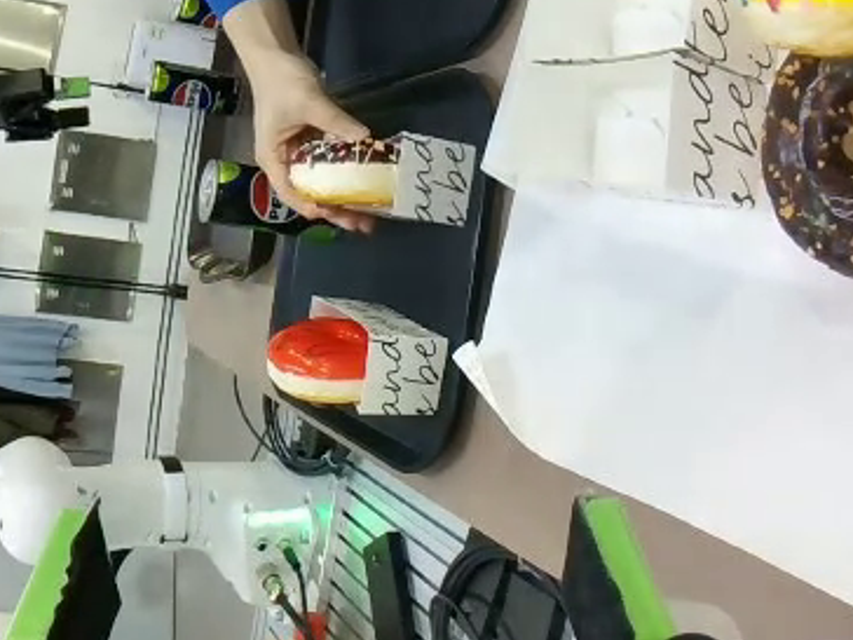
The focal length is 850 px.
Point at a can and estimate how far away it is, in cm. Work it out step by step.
Location: (205, 90)
Edges: (150, 80), (237, 97)
Size in pixels = √((237 − 150)² + (97 − 80)²) = 89 px
Actual size ≈ 11.2 cm
Distance = focal length × actual size / size in pixels = 850 × 11.2 / 89 = 107.0 cm
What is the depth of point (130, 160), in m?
3.66
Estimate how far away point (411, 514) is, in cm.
84.3
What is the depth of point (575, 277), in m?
0.40
